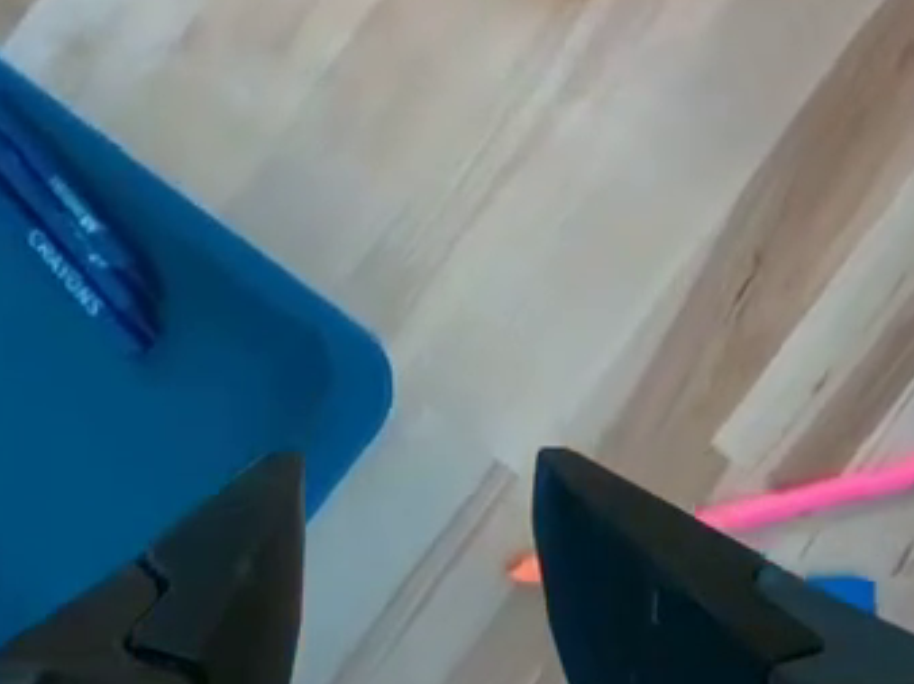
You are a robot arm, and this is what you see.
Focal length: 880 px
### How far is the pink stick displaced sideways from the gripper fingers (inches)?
right by 6.6 inches

